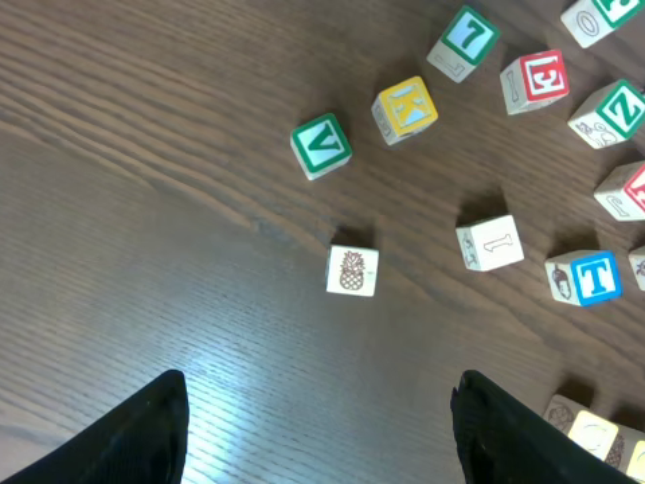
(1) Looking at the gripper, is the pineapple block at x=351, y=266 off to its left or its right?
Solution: right
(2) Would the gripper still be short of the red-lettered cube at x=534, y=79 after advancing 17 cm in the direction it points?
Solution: yes
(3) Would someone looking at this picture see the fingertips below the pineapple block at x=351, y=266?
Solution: yes
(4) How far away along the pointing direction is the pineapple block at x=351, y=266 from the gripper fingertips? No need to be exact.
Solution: about 17 cm
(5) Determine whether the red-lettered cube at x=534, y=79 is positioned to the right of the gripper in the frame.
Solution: yes
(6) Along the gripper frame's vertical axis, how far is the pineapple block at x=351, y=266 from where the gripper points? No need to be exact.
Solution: 6 cm down
